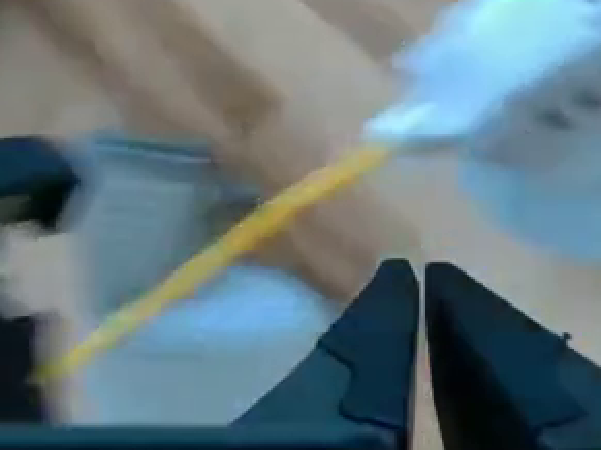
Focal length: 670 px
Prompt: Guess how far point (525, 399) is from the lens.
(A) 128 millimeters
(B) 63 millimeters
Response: (B) 63 millimeters

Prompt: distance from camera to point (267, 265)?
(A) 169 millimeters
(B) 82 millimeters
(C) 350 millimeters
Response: (C) 350 millimeters

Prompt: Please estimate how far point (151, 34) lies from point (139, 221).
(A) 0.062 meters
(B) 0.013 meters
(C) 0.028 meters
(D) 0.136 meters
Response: (D) 0.136 meters

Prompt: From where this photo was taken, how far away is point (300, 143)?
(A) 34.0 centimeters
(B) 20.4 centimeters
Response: (A) 34.0 centimeters

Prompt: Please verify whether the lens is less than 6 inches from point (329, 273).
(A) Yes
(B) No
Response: (B) No

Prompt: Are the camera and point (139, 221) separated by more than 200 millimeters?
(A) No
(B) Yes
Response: (B) Yes

